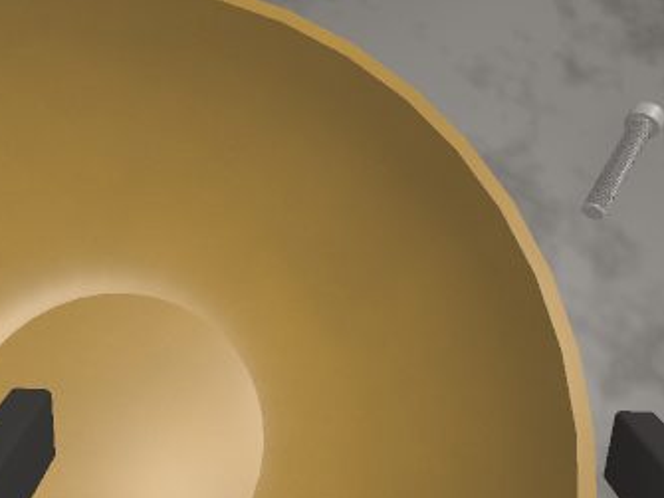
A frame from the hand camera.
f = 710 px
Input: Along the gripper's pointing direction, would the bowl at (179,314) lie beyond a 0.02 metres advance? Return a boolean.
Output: true
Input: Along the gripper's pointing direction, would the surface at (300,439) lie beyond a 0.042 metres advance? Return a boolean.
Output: false
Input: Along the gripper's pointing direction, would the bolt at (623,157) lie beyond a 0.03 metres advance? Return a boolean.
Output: true
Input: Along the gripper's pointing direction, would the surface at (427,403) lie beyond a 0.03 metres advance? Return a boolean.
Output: false
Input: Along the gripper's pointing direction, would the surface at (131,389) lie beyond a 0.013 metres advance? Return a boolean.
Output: true
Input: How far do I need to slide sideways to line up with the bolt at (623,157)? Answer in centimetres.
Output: From here, 7.9 centimetres right.
